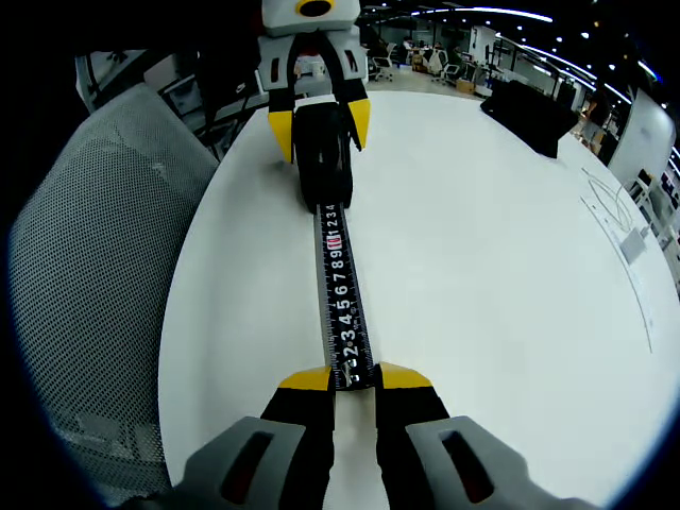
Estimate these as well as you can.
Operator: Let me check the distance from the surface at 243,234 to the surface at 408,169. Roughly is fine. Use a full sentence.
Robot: The distance separating the surface at 243,234 and the surface at 408,169 is roughly 187 millimeters.
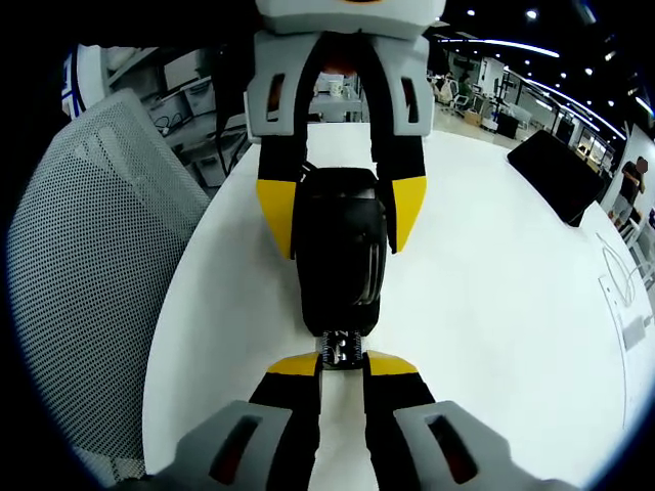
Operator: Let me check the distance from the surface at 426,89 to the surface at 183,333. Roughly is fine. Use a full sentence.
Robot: The distance separating the surface at 426,89 and the surface at 183,333 is roughly 226 millimeters.
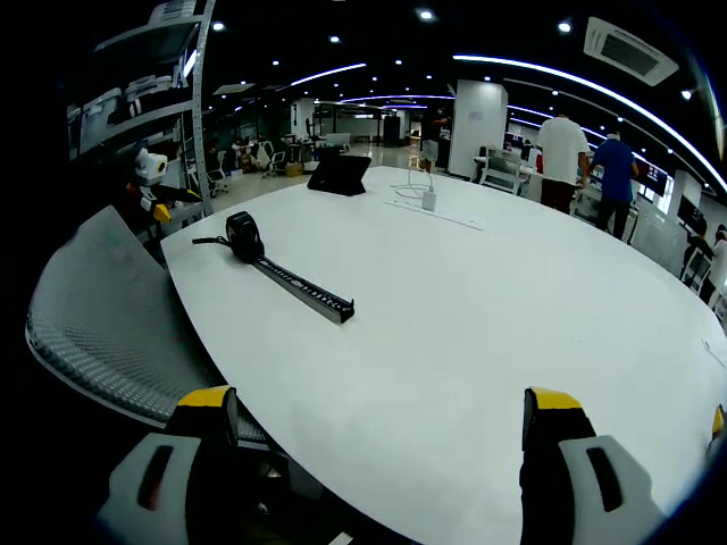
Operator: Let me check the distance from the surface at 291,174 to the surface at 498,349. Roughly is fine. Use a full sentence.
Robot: The distance separating the surface at 291,174 and the surface at 498,349 is roughly 5020 millimeters.
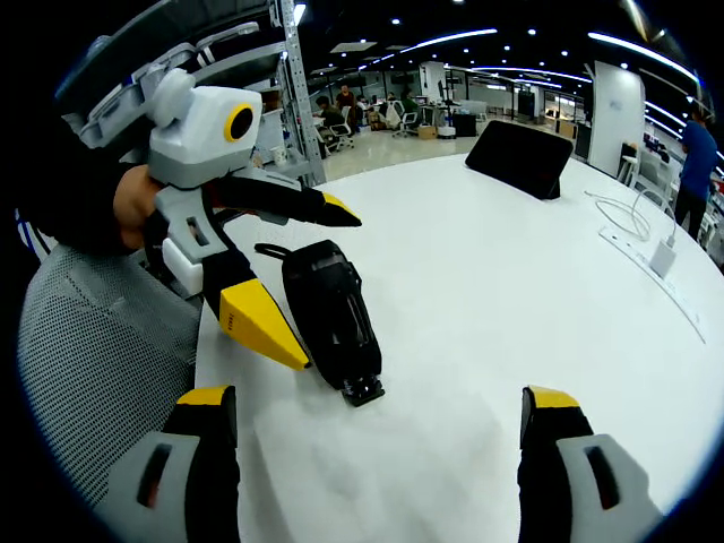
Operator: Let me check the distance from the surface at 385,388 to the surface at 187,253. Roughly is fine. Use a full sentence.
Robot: The distance separating the surface at 385,388 and the surface at 187,253 is roughly 148 millimeters.
